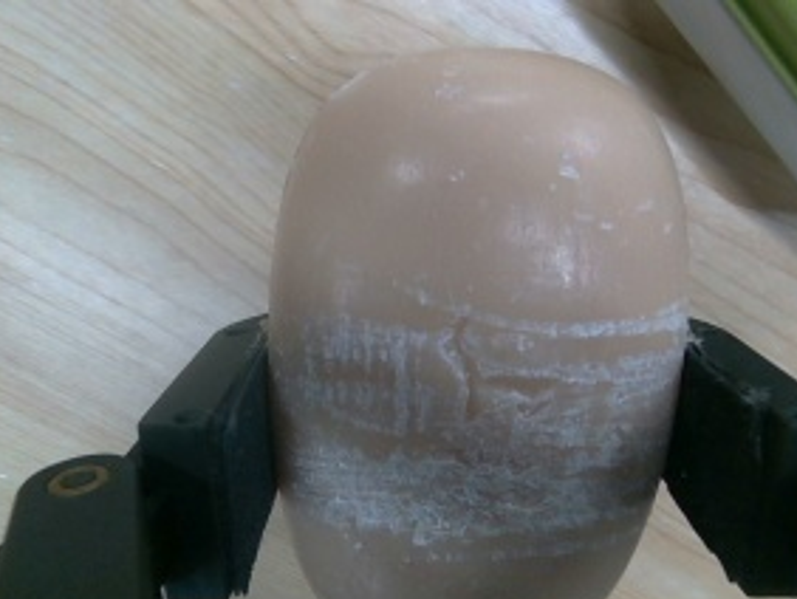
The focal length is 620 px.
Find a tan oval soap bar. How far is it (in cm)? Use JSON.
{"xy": [479, 309], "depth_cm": 6.7}
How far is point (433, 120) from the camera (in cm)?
6.7
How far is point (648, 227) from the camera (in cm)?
7.2
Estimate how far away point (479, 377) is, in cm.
7.0
